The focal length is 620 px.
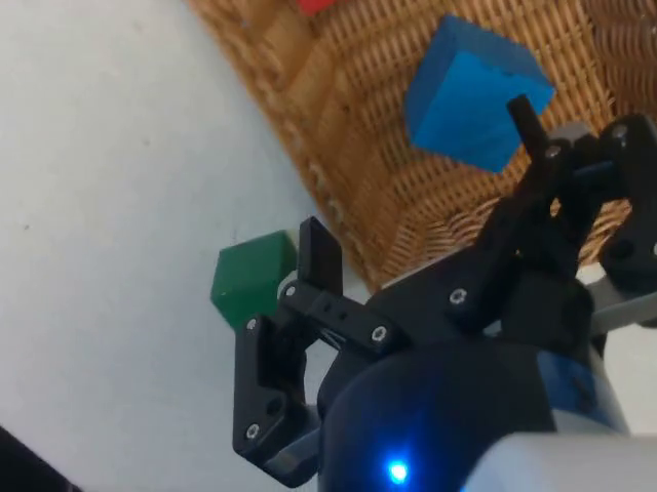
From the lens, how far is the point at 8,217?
0.418 m

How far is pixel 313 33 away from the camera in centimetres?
31.8

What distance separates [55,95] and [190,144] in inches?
3.09

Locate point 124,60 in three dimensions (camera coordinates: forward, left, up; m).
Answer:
(0.348, 0.114, 0.109)

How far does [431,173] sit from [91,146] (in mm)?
207

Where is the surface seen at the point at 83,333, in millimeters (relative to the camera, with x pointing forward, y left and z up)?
(488, 192, -60)

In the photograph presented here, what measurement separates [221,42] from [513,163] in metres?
0.186

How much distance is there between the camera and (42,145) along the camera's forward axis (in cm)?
38.2

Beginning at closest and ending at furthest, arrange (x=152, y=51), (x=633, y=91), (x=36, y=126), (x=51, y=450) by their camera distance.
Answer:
(x=633, y=91)
(x=152, y=51)
(x=36, y=126)
(x=51, y=450)

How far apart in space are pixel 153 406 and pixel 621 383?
1.289 feet

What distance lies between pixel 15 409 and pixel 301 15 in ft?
1.428

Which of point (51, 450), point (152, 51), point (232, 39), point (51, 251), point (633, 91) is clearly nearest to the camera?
point (232, 39)

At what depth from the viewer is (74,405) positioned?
546 millimetres

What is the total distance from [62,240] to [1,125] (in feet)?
0.287

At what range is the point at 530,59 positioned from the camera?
29.5 cm

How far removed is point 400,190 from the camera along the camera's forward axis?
0.384 m

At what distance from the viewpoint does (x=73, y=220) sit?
1.374 ft

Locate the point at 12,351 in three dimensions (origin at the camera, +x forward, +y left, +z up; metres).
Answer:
(0.502, 0.253, -0.075)

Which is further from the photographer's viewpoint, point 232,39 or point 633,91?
point 633,91

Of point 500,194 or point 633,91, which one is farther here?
point 500,194

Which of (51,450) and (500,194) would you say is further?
(51,450)

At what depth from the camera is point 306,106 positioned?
0.311 meters

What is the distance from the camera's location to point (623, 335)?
0.479 m
